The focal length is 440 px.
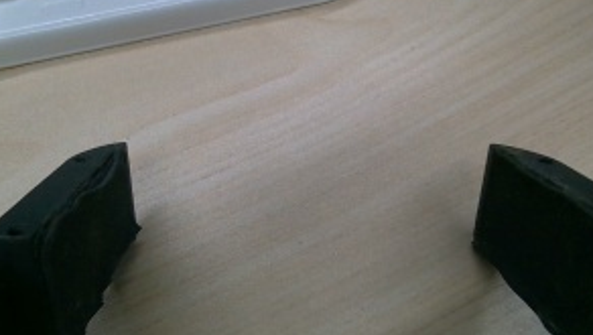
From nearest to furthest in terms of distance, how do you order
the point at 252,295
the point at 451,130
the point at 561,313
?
the point at 561,313
the point at 252,295
the point at 451,130

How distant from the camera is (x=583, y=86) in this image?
0.13m

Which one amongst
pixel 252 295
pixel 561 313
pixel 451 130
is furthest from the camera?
pixel 451 130

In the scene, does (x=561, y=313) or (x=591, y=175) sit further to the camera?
(x=591, y=175)

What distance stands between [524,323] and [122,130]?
10.5 cm

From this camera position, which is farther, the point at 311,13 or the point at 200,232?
the point at 311,13

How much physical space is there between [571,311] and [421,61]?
0.08m

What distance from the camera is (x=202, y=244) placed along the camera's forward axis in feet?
0.33

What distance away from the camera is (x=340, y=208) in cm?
10.8

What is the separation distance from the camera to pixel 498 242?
0.290 ft

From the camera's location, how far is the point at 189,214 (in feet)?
0.34

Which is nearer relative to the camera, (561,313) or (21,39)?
(561,313)

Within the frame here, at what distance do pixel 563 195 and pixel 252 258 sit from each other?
0.203ft

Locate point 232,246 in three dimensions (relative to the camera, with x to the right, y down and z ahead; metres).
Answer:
(-0.015, 0.018, 0.102)

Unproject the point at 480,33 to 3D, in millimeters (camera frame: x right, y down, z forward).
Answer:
(55, -40, 134)

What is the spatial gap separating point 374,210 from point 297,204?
0.73 inches

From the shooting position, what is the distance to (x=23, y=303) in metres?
0.06

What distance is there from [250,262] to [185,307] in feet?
0.06

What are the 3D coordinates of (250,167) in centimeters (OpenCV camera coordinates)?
(-1.2, 0.0, 11.1)

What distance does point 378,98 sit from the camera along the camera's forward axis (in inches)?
4.82

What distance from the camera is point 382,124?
0.390ft

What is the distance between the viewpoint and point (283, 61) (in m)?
0.13
